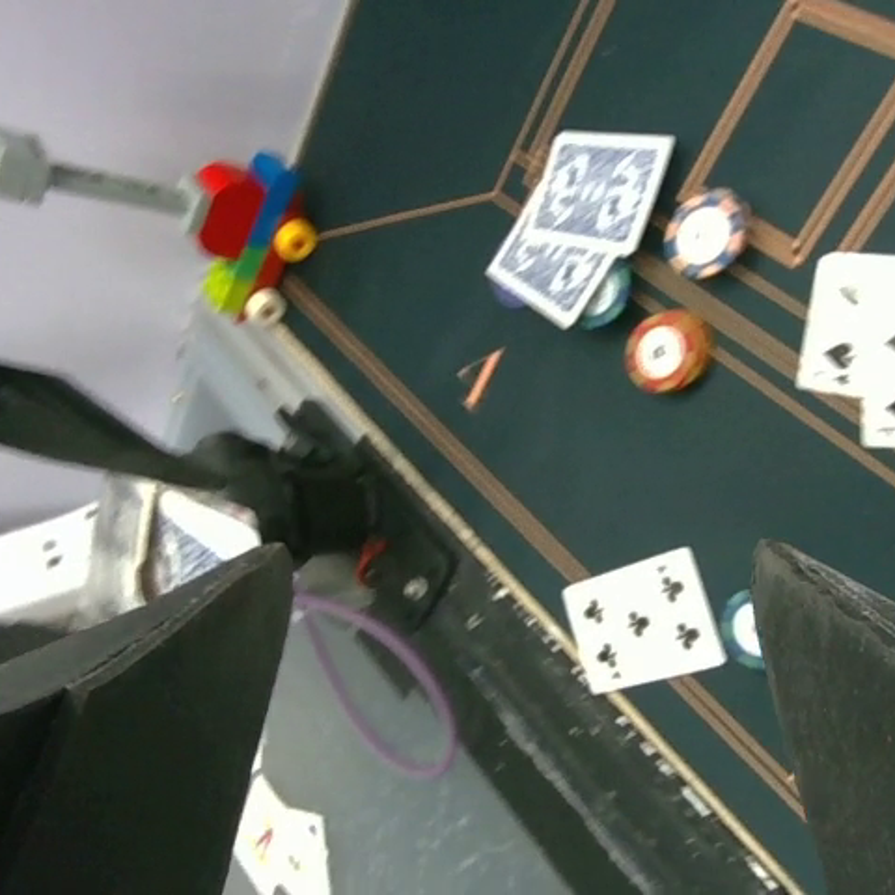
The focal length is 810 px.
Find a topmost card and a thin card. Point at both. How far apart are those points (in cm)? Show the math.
Topmost card: at (605, 172), depth ≈ 44.8 cm
Thin card: at (550, 271), depth ≈ 46.3 cm
Offset in the image plane ≈ 6.0 cm
Depth offset = 46.3 - 44.8 = 1.5 cm
Distance = √(offset in the image plane² + depth offset²) = √(6.0² + 1.5²) = 6.2 cm
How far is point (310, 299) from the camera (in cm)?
64.1
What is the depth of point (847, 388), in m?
0.374
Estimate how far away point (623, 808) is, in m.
0.459
